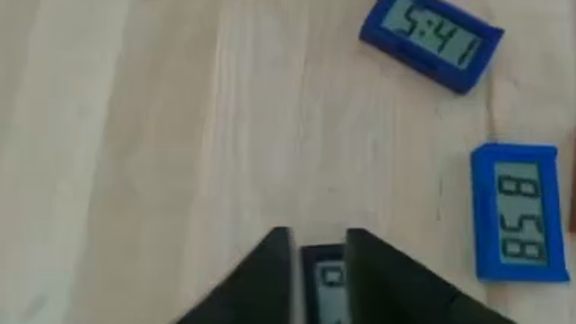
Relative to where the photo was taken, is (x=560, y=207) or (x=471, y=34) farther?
(x=471, y=34)

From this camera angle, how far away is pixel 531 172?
22.7cm

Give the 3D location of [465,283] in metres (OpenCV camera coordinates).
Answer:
(0.081, 0.056, 0.228)

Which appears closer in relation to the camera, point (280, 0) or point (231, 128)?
point (231, 128)

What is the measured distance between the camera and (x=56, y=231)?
0.22 metres

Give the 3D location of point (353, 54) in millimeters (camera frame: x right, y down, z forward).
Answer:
(34, -56, 256)

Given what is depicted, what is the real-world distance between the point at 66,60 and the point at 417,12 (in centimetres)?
17.9

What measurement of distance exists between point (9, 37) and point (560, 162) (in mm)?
285

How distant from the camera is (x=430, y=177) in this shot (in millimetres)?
240

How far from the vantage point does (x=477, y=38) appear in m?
0.24

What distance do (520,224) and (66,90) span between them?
0.22 meters

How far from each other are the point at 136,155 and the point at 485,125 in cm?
17.3

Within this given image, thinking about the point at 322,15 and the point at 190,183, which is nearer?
the point at 190,183

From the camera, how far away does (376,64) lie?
255 mm

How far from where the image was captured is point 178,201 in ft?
0.76

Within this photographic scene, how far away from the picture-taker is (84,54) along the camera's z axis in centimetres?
24.7

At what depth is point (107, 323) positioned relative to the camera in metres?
0.21

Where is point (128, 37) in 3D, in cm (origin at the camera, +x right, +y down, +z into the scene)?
(-8.3, -6.5, 25.2)

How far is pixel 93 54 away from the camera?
0.25 metres

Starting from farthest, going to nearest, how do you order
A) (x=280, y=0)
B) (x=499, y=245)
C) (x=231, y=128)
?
(x=280, y=0) → (x=231, y=128) → (x=499, y=245)

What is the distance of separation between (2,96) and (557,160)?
0.27 meters

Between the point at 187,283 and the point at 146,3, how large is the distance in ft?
0.48

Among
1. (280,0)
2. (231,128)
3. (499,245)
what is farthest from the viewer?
(280,0)
